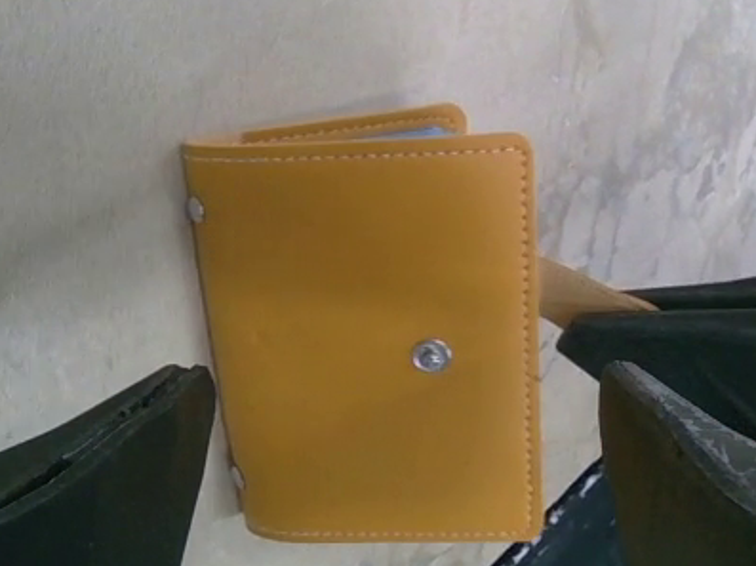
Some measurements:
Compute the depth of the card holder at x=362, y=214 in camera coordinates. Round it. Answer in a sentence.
Relative to the camera, the card holder at x=362, y=214 sits at a depth of 18 centimetres.

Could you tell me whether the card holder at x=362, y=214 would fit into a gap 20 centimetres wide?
Yes.

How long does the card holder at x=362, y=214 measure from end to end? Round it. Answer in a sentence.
End to end, the card holder at x=362, y=214 spans about 11 centimetres.

